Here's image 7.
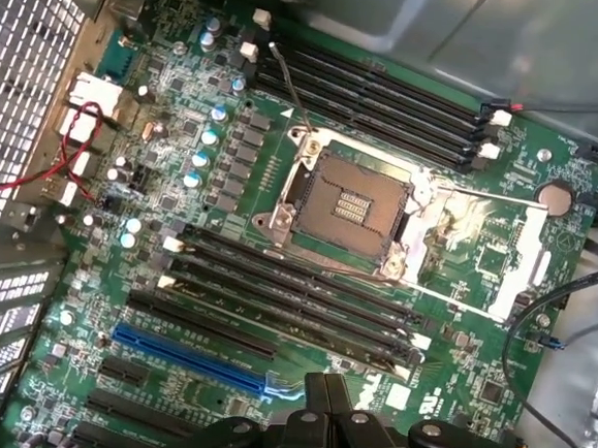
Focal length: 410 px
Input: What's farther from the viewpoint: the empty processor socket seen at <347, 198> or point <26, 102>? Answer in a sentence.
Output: The farther one is the empty processor socket seen at <347, 198>.
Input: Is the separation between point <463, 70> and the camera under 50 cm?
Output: yes
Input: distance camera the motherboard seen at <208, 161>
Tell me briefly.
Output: Approximately 23.5 cm.
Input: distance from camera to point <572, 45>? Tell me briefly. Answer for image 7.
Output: About 18.1 cm from the camera.
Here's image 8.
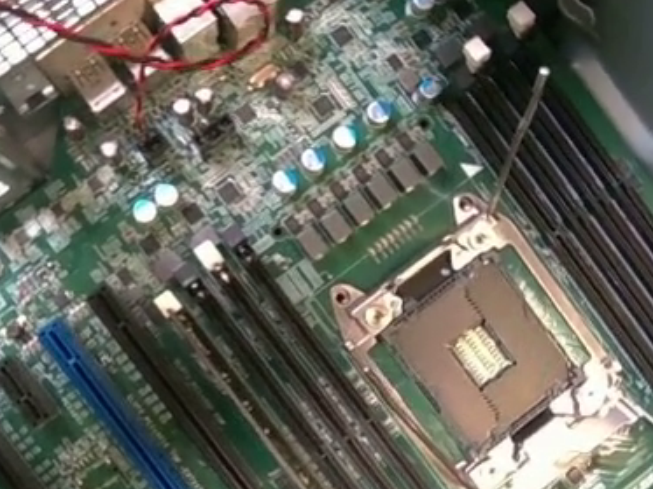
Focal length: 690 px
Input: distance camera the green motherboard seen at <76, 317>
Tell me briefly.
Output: Estimated at 23.6 cm.
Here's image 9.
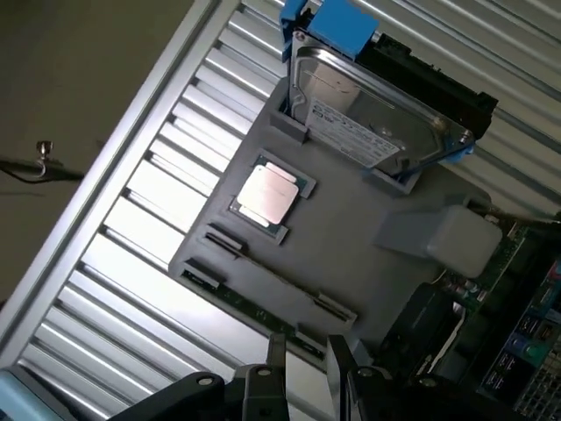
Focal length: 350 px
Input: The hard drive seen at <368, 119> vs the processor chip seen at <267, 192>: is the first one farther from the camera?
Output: no
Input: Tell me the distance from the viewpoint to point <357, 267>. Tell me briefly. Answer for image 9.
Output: About 30.3 cm from the camera.
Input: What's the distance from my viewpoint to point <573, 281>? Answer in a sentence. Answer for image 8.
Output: I'd say 25.8 cm.
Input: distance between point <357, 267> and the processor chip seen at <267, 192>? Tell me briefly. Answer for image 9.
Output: About 10.2 cm, straight-line.
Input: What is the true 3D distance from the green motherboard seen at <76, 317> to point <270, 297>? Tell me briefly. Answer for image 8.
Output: Roughly 6.9 cm in a straight line.
